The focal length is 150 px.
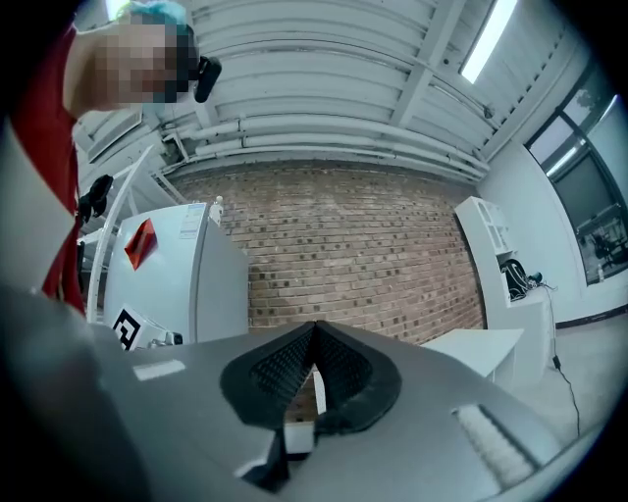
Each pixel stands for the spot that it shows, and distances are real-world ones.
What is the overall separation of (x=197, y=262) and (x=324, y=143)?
4.575 feet

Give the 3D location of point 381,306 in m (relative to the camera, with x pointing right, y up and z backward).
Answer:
(0.448, -0.390, -0.929)

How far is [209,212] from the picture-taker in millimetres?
441

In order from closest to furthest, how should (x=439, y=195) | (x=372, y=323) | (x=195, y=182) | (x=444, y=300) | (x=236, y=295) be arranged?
(x=236, y=295), (x=372, y=323), (x=444, y=300), (x=195, y=182), (x=439, y=195)

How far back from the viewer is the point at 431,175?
4.969 ft

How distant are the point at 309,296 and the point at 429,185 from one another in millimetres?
1825

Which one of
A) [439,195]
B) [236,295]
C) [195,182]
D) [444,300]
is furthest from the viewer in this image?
[439,195]

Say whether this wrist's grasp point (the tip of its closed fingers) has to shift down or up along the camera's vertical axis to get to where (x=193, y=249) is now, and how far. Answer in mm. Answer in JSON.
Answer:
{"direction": "up", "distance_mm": 53}

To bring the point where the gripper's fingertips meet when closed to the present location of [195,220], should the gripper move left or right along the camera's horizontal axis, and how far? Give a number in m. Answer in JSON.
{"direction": "left", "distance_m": 0.372}

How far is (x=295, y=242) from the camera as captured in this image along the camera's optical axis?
104.1cm

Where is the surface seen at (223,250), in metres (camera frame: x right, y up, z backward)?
(-0.381, -0.004, -0.552)

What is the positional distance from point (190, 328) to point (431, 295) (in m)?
1.433

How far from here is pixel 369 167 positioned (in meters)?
1.416

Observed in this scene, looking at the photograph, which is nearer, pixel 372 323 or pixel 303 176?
pixel 372 323

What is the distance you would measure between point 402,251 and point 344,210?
0.577 metres

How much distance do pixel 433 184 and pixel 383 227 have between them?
1.123 m

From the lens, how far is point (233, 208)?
1.108 m

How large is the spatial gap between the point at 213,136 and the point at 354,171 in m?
1.464

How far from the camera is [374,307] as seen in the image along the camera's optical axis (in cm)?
92.3

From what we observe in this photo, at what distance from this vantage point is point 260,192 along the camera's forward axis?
1.179 meters

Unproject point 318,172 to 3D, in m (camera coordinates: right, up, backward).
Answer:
(0.025, 0.740, -1.313)

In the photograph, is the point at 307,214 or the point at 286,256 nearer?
the point at 286,256

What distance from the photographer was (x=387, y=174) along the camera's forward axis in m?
1.403

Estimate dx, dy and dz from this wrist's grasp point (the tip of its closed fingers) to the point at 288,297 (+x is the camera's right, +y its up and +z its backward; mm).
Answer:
(-163, -252, -799)

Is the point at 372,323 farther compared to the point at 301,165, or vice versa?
the point at 301,165

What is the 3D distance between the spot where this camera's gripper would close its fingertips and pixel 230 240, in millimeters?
657

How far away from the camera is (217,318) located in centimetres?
44.6
